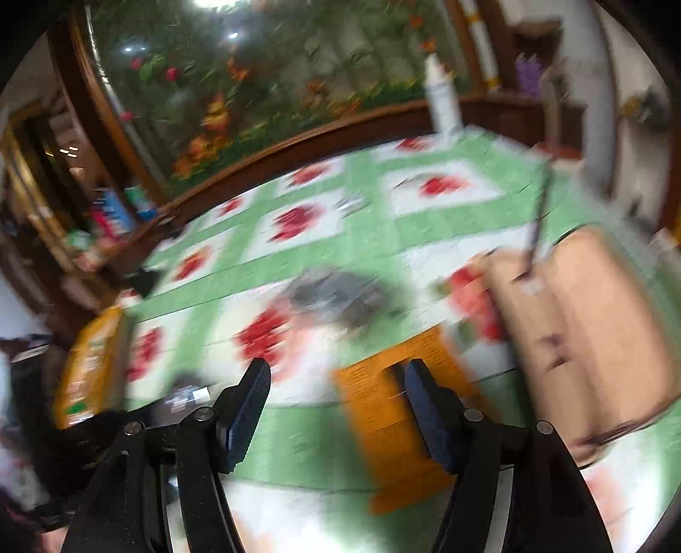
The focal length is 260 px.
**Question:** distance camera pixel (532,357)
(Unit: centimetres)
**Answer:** around 11.7cm

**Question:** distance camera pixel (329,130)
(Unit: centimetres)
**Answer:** around 99.1cm

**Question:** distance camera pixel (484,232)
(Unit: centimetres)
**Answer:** around 21.8cm

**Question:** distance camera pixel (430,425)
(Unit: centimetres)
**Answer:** around 7.9cm

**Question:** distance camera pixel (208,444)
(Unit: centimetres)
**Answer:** around 6.2cm

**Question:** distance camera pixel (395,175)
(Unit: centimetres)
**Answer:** around 36.1cm

